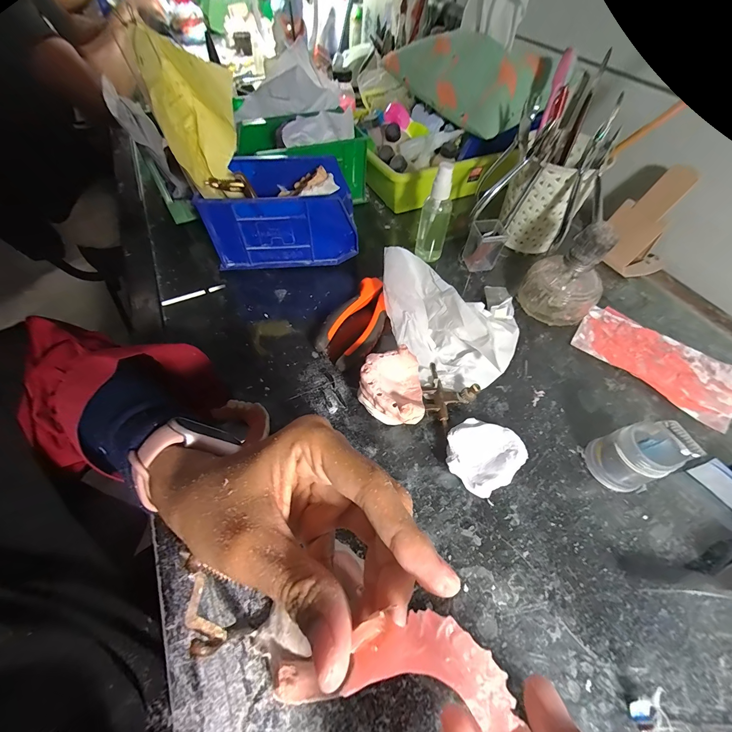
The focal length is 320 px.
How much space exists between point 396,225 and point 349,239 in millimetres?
121

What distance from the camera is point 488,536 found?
24.0cm

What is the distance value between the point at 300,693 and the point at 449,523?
0.444ft

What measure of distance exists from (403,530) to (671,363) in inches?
14.82

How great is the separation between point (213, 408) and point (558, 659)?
1.004 ft

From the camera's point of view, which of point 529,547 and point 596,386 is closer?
point 529,547

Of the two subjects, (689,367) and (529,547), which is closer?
(529,547)

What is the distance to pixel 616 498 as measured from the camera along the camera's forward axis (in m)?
0.258

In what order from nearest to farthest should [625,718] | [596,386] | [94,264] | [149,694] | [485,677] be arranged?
[485,677] < [625,718] < [149,694] < [596,386] < [94,264]

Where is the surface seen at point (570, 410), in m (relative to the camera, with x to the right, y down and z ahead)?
(0.193, 0.042, 0.301)

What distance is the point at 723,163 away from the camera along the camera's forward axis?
0.420 metres

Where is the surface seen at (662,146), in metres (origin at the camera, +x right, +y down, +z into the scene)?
(0.399, -0.296, 0.429)

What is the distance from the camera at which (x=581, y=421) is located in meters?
0.296

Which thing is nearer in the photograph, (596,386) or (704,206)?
(596,386)

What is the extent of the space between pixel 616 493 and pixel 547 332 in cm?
17.2

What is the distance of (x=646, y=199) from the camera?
387 mm

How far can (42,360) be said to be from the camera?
0.239 meters

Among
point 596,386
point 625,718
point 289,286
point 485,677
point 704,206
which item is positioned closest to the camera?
point 485,677

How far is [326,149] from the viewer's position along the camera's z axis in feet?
1.346

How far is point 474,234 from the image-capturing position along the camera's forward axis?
388 millimetres

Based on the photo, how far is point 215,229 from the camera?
0.351 m

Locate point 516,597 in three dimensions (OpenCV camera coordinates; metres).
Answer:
(0.104, 0.160, 0.220)

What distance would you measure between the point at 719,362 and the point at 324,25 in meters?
1.163
